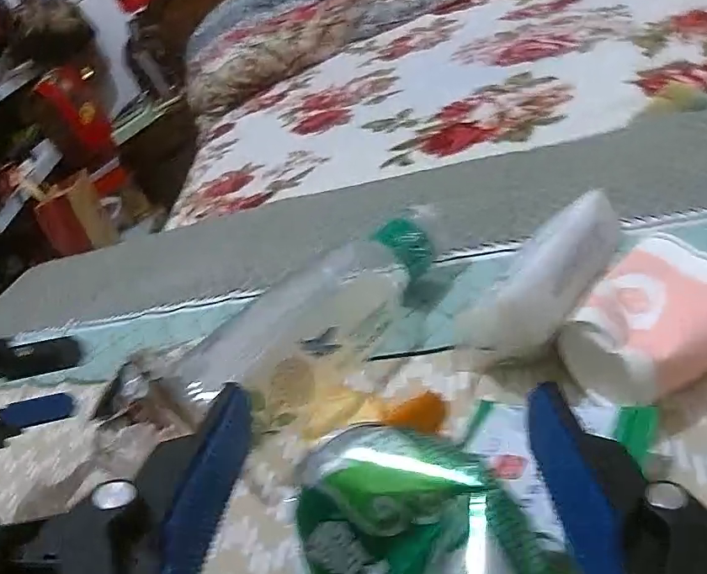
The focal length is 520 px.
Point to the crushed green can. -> [431, 554]
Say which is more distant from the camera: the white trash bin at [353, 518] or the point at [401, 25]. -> No white trash bin in this image
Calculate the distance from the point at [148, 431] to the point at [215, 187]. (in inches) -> 26.5 inches
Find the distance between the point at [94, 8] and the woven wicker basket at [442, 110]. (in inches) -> Not in this picture
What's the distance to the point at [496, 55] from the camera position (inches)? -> 33.4 inches
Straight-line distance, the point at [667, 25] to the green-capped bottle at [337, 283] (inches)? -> 30.7 inches
